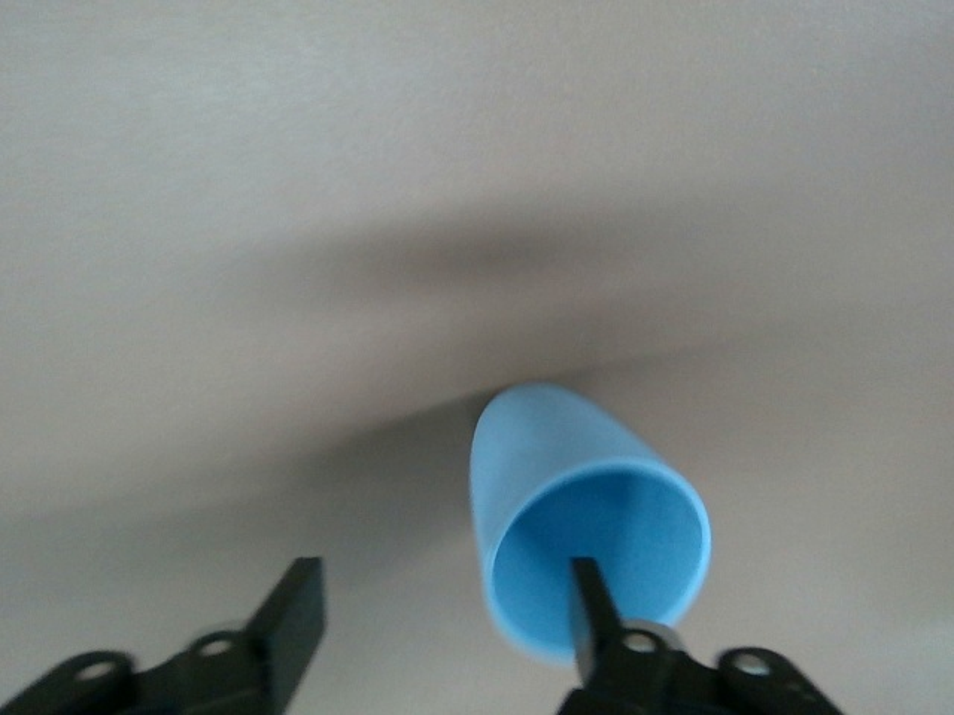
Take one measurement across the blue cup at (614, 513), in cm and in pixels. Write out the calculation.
Actual size ≈ 8.2 cm
Opposite edges: (475, 534), (701, 501)
Size in the image = √((701 − 475)² + (534 − 501)²) = 228 px
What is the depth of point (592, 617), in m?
0.123
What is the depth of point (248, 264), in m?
0.242
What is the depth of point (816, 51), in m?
0.247
